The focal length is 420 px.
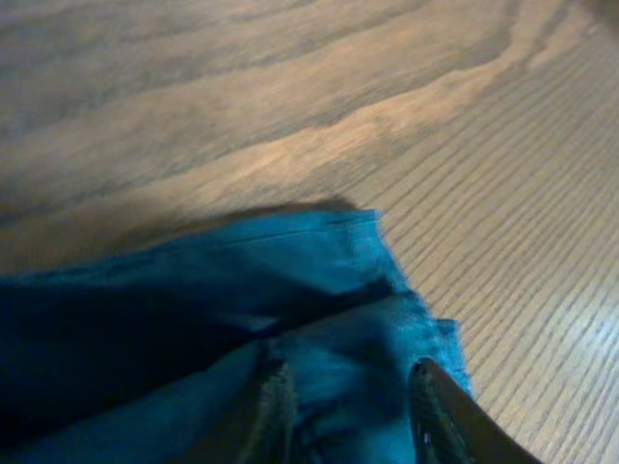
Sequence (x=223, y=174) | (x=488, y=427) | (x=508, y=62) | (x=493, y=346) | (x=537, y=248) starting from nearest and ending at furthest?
(x=488, y=427), (x=223, y=174), (x=493, y=346), (x=537, y=248), (x=508, y=62)

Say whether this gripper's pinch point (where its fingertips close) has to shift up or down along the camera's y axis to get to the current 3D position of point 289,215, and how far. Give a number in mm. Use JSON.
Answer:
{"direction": "up", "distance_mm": 39}

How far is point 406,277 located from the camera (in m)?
0.138

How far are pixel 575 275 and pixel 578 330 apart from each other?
0.080 feet

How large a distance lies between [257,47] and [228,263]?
0.074 meters

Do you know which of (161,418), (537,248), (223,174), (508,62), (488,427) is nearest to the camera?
(488,427)

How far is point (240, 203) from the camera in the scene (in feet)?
0.401

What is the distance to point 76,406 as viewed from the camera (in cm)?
9.2

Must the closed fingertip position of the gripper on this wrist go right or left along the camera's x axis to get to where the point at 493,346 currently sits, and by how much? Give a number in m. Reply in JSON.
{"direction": "right", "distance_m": 0.057}

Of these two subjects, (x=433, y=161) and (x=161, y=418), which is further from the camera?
(x=433, y=161)

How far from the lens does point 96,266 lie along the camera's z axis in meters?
0.102

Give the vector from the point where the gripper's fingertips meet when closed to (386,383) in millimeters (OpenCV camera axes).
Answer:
(12, 6, 15)

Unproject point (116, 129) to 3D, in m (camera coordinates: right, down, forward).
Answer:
(-0.050, -0.027, 0.115)

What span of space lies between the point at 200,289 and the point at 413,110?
105mm

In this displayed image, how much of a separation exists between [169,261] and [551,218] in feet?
0.518

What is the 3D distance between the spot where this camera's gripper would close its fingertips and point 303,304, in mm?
28

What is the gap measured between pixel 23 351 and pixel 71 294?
0.014 m

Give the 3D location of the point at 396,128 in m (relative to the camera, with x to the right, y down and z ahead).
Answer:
(0.033, -0.039, 0.154)

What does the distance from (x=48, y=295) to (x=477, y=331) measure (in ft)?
0.416

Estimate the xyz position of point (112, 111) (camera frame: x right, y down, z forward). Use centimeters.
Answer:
(-5.1, -3.2, 11.6)

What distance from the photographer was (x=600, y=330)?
0.169 meters

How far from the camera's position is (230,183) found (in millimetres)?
123

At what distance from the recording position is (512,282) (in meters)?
0.156

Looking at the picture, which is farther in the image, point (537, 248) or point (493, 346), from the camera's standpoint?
point (537, 248)

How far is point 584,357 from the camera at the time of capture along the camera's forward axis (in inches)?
6.34

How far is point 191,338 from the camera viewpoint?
10.3 centimetres

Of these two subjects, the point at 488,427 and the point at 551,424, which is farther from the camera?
the point at 551,424
